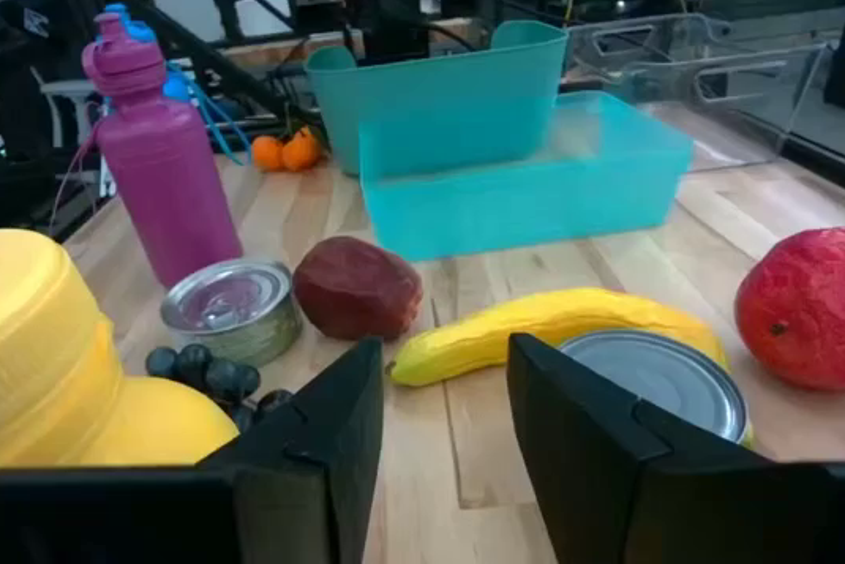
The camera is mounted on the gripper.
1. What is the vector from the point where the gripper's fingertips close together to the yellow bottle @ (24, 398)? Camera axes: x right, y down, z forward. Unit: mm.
(-65, -1, -37)
